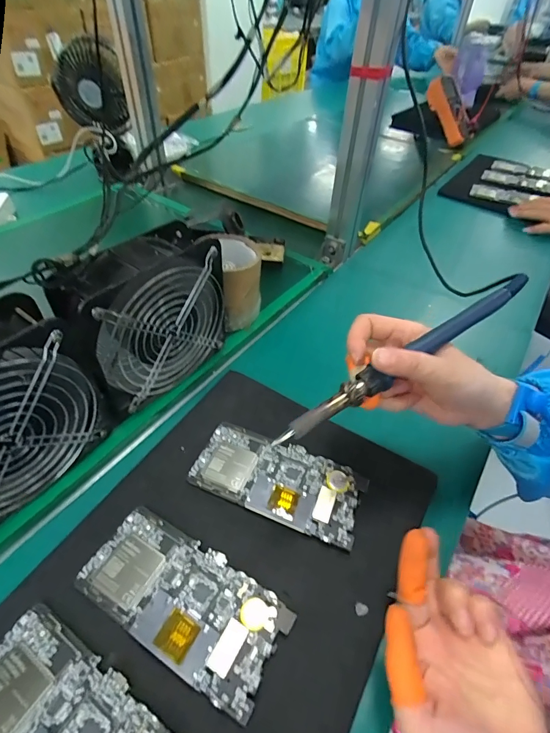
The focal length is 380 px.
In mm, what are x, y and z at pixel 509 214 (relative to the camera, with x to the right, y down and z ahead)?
(471, -305, 758)

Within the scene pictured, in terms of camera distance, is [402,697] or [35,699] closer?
[402,697]

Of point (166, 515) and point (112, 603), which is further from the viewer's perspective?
point (166, 515)

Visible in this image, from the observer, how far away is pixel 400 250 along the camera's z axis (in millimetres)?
634

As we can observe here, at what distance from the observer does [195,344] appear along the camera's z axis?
403 millimetres

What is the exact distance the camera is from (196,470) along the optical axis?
35.3 centimetres

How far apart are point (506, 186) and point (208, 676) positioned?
1.005 m

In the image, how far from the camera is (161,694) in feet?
0.800

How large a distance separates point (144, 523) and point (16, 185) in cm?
78.9

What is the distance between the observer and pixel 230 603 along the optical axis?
280 millimetres

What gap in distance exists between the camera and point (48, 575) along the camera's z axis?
288mm

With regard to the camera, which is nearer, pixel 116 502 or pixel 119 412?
pixel 116 502

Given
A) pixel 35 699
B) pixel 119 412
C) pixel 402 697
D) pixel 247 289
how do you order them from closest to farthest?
pixel 402 697 → pixel 35 699 → pixel 119 412 → pixel 247 289

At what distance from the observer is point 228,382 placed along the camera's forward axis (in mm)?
431

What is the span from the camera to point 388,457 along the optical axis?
373 millimetres

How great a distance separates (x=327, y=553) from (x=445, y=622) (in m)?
0.094

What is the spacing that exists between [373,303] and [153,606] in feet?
1.621

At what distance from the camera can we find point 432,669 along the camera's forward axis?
231 mm

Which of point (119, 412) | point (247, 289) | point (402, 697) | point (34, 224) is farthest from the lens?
point (34, 224)

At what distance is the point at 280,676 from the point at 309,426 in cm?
16.9

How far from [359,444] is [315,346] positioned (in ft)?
0.711

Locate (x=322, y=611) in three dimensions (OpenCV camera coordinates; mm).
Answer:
(36, 186, 286)

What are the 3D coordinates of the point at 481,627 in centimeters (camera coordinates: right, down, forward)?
(12.9, 16.4, 23.7)
